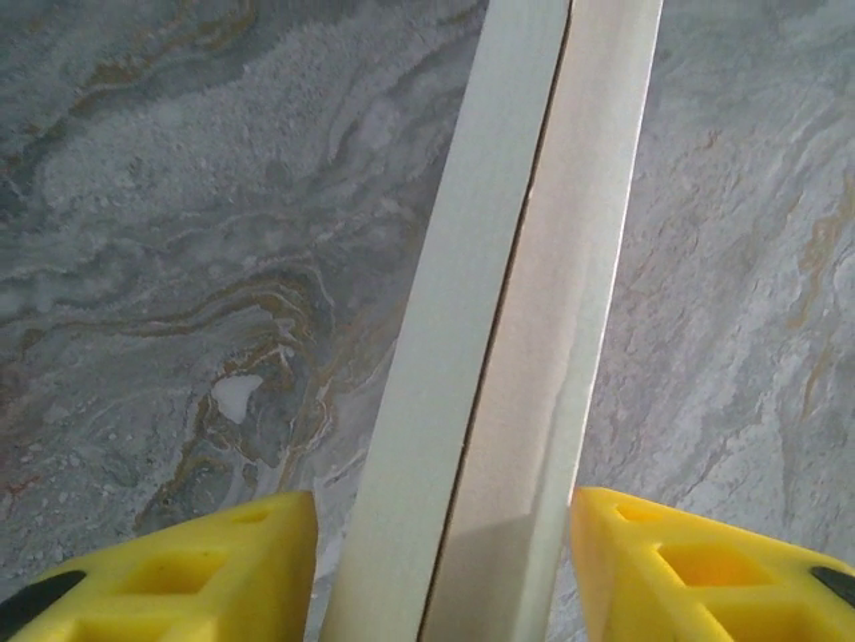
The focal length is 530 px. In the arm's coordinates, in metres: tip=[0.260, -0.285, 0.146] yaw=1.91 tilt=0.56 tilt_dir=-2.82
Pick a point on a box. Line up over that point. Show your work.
Box: pixel (494, 335)
Spot straight below the gripper: (441, 519)
Gap right in the picture ≈ 0.009 m
Gap up in the picture ≈ 0.033 m
Picture right, in the arm's axes = (cos(yaw), sin(yaw)) = (cos(1.91), sin(1.91)) = (-0.333, 0.943)
Picture up, in the arm's axes = (-sin(yaw), cos(yaw)) = (-0.943, -0.333)
Move = gap right * picture right + gap up * picture up = 0.009 * (-0.333, 0.943) + 0.033 * (-0.943, -0.333) = (-0.034, -0.003) m
Goal = tip + move = (0.260, -0.285) + (-0.034, -0.003) = (0.226, -0.288) m
Distance to move = sqrt((-0.034)^2 + (-0.003)^2) = 0.034 m
Lined up to begin with (within 0.02 m)? 0.034 >= 0.02, so no
